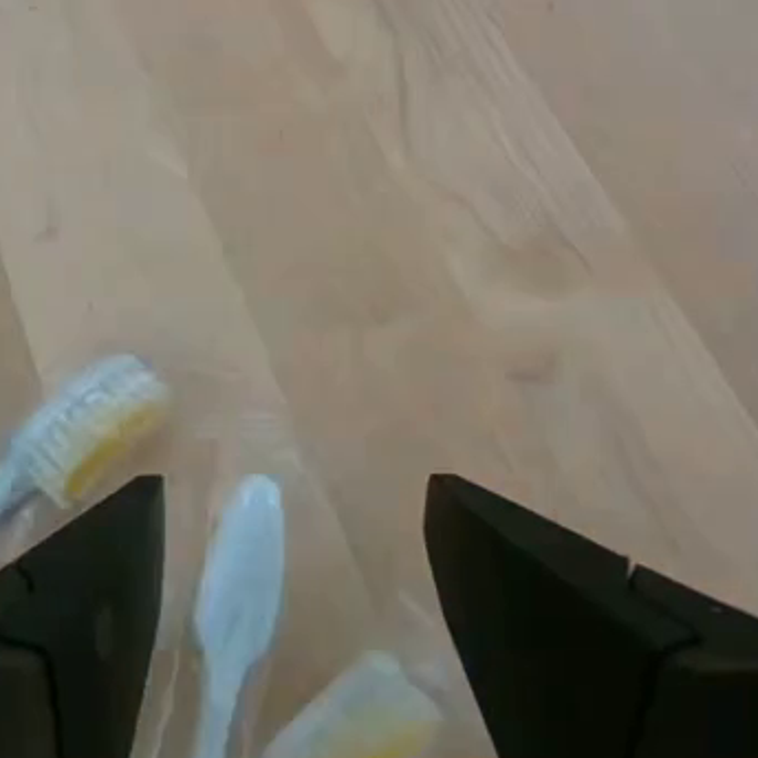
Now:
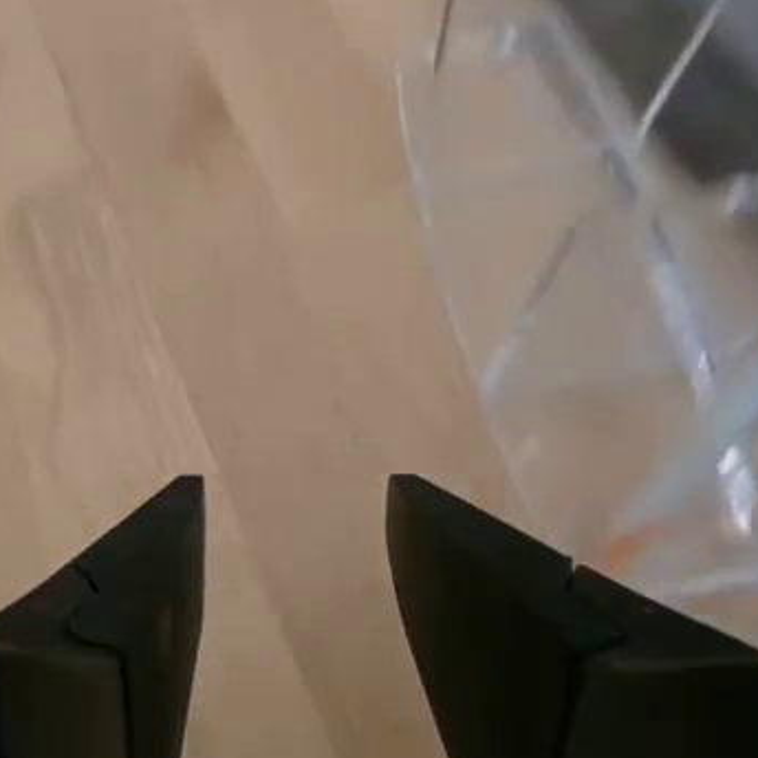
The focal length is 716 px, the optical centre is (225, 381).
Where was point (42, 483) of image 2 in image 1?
[404, 150]
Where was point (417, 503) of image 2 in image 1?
on the gripper
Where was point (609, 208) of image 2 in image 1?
out of view
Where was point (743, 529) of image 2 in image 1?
out of view
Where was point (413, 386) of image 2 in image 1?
out of view
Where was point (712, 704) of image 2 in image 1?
on the gripper
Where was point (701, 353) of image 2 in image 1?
out of view
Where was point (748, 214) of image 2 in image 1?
out of view
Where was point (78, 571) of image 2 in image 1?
on the gripper
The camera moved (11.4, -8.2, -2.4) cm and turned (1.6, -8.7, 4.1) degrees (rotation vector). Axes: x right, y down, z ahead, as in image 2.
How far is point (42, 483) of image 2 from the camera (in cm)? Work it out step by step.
Match in image 1: (404, 150)
Lens distortion: small
With the camera's turn undone = (404, 150) rotated by (-1.6, 8.7, -4.1) degrees = (505, 144)
Disparity in x = 505 - 42 = 463 px
Pixels from centre = 505 - 225 = 280 px
Depth = (focal length · move right - pixels from centre · move ahead) / disparity = (716 · 11.4 - 280 · (-2.4)) / 463 = (8162.4 - (-672)) / 463 = 8834.4 / 463 = 19.1 cm
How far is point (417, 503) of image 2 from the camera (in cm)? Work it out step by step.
Match in image 1: it moves with the camera, so can't triangulate
Estimated depth ≈ 9.3 cm
